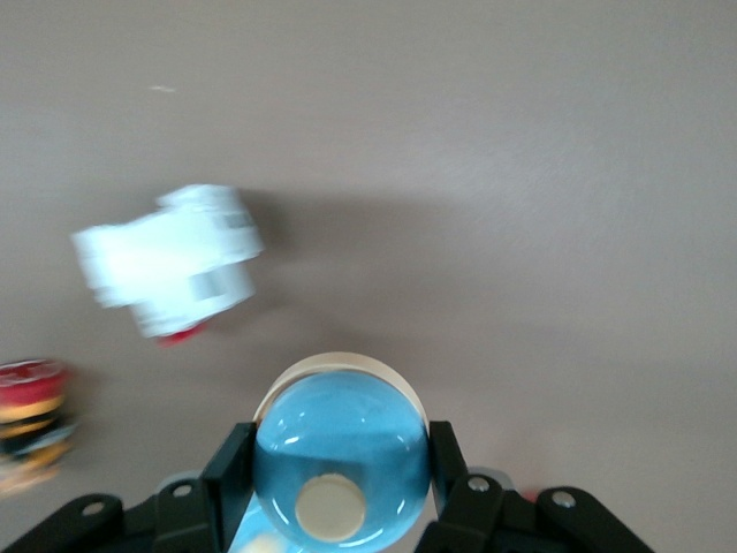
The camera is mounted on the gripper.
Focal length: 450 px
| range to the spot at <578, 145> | 24.2 centimetres |
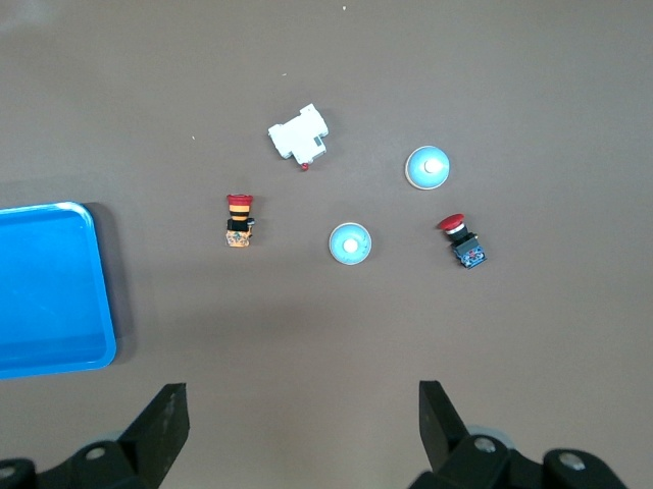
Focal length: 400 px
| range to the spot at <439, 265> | 61.0 centimetres |
